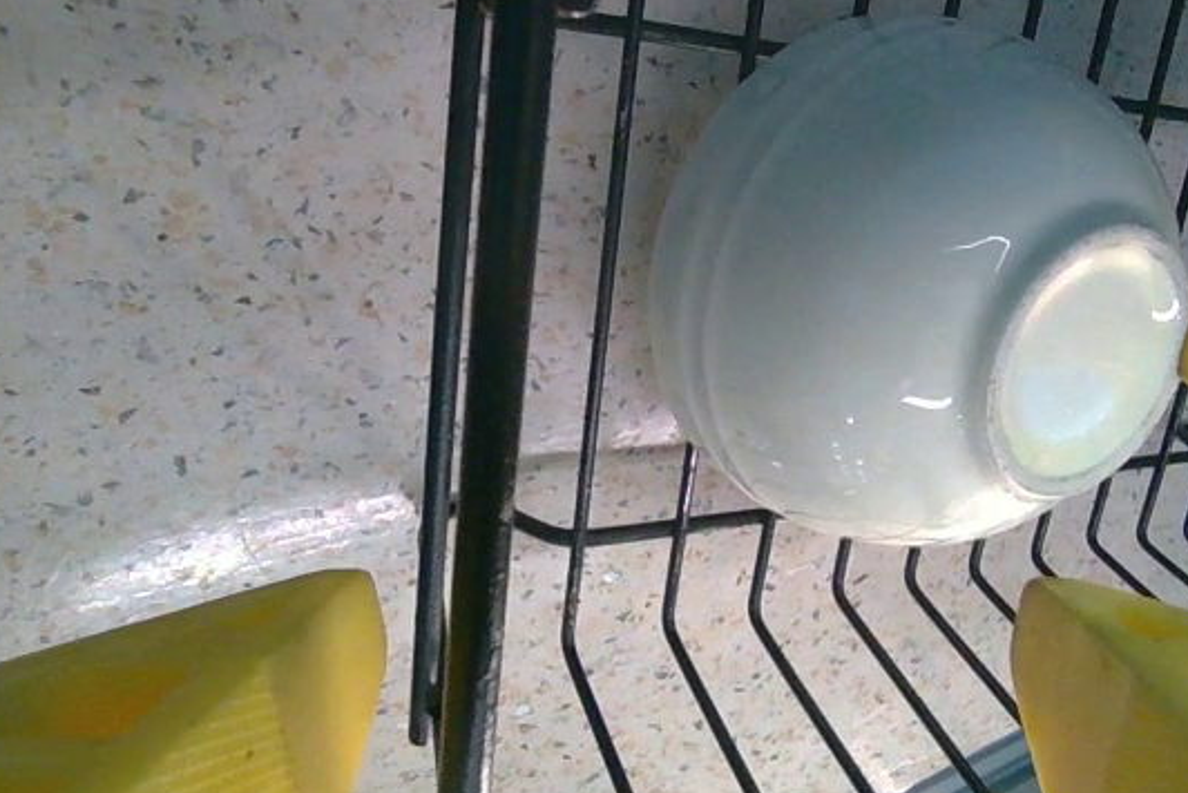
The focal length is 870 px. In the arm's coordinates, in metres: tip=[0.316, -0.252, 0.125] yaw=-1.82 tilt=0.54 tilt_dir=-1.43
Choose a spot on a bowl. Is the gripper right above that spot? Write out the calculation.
Bowl: pixel (909, 260)
Going straight down, the gripper lands at: (447, 335)
Offset right in the picture ~ 0.055 m
Offset up in the picture ~ 0.027 m
Picture right, in the arm's axes = (cos(yaw), sin(yaw)) = (cos(-1.82), sin(-1.82)) = (-0.247, -0.969)
Picture up, in the arm's axes = (-sin(yaw), cos(yaw)) = (0.969, -0.247)
Move = offset right * picture right + offset up * picture up = 0.055 * (-0.247, -0.969) + 0.027 * (0.969, -0.247) = (0.013, -0.060) m
Goal = tip + move = (0.316, -0.252) + (0.013, -0.060) = (0.329, -0.312) m
Distance to move = sqrt(0.013**2 + (-0.060)**2) = 0.061 m
Lined up (within 0.02 m)? 0.061 >= 0.02, so no
